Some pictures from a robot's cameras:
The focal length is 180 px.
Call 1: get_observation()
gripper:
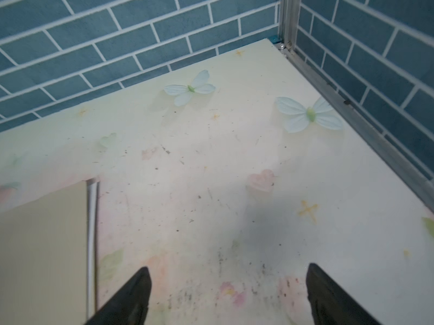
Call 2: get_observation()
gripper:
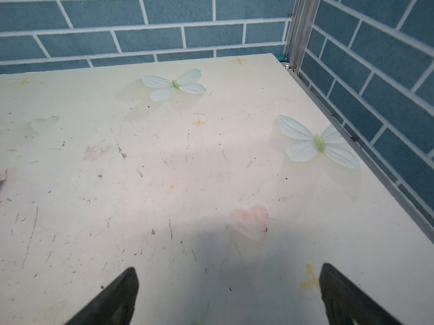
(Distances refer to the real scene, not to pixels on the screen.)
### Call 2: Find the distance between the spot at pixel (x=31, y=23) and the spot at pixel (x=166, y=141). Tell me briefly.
Around 32.3 cm, point to point.

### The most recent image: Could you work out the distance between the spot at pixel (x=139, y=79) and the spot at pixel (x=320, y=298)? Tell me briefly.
About 36.5 cm apart.

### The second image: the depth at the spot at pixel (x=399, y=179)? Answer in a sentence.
I'd estimate 24.4 cm.

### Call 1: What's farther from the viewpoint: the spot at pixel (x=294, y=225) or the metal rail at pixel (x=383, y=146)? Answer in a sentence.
The more distant is the metal rail at pixel (x=383, y=146).

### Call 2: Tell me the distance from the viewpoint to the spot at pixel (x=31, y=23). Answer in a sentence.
The camera is 32.5 cm from the spot at pixel (x=31, y=23).

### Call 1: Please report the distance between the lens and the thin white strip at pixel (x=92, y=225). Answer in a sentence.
I'd say 25.9 cm.

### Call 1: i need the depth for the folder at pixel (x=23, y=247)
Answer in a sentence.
I'd say 26.2 cm.

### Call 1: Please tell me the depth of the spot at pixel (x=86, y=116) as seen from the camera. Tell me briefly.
40.9 cm, roughly.

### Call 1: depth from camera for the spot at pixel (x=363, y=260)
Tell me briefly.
Close to 17.3 cm.

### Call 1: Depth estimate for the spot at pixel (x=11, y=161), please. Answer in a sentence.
That's 37.3 cm.

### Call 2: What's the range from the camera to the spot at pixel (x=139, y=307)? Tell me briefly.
Around 12.9 cm.

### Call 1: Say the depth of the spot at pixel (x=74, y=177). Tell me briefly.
Roughly 31.6 cm.

